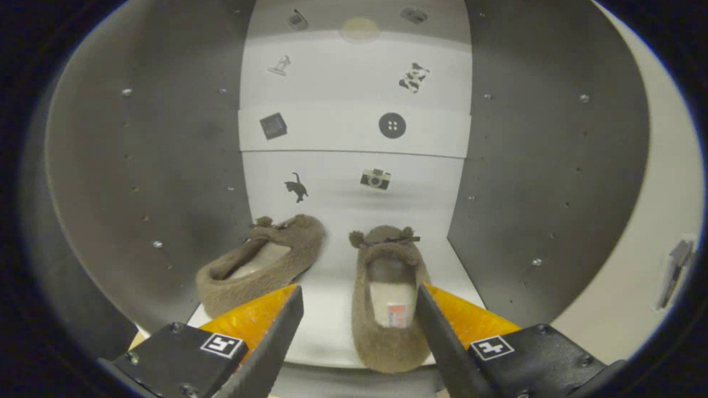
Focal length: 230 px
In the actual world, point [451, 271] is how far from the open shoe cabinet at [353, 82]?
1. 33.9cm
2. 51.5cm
1. 33.9cm
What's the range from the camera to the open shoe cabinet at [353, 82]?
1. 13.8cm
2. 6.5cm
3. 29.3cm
3. 29.3cm
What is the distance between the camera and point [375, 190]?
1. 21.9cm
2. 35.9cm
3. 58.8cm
2. 35.9cm
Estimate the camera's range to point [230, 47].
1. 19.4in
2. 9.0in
2. 9.0in
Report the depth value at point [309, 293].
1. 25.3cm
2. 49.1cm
1. 25.3cm
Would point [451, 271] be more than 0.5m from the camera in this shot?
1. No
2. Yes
1. No
